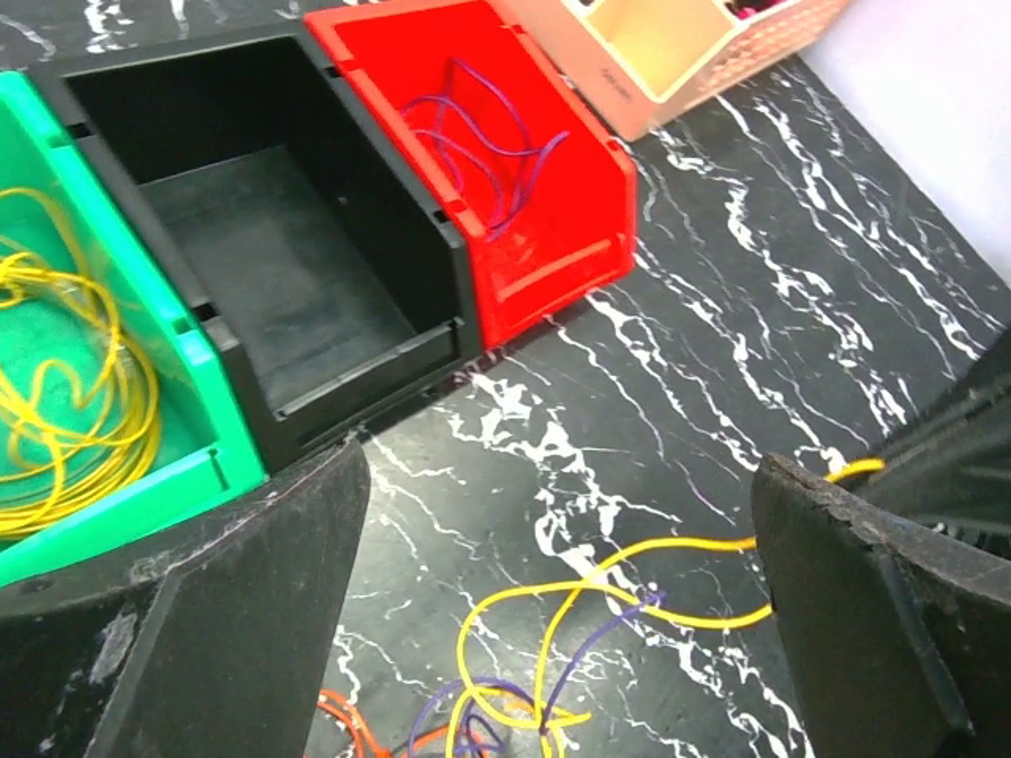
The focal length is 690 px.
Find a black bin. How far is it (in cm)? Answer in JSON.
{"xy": [289, 221], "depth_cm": 36.9}
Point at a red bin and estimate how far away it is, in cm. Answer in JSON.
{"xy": [449, 71], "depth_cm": 41.7}
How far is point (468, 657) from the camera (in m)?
0.322
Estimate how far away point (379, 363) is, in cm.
31.3
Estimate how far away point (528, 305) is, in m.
0.365
